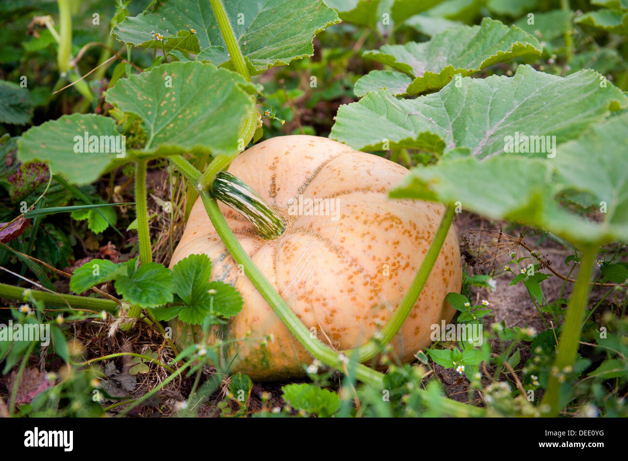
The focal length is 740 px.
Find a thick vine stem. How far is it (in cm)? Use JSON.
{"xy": [570, 330], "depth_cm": 75.1}
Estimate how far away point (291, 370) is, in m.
0.898
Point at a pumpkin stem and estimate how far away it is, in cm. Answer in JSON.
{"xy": [248, 204], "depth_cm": 93.6}
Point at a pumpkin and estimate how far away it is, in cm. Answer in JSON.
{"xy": [323, 253], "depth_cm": 89.8}
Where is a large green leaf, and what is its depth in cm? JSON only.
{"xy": [456, 54], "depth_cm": 111.9}
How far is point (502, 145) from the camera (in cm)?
81.5
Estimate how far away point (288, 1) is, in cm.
103.5
